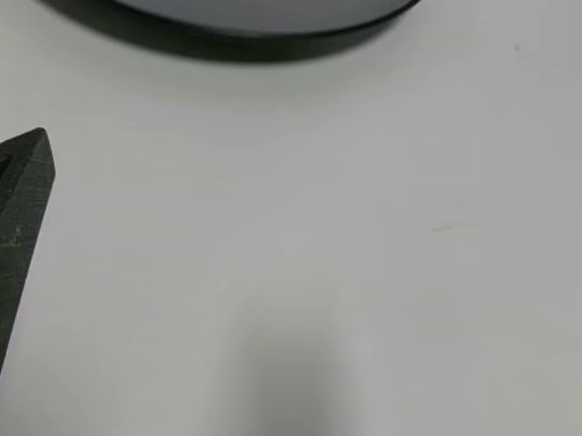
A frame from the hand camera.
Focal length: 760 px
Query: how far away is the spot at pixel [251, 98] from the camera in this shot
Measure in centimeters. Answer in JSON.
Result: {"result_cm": 31.3}
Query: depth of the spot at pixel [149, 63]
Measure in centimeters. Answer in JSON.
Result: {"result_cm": 31.1}
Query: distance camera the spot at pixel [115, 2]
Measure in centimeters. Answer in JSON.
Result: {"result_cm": 29.9}
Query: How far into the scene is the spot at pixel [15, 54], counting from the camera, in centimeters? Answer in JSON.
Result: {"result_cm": 29.5}
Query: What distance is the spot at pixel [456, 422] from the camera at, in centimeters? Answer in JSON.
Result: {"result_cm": 24.6}
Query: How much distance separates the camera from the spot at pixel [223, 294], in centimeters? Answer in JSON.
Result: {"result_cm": 25.3}
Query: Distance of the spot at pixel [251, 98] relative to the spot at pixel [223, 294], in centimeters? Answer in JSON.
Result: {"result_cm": 9.6}
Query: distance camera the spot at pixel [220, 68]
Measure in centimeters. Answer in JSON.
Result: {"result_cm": 31.9}
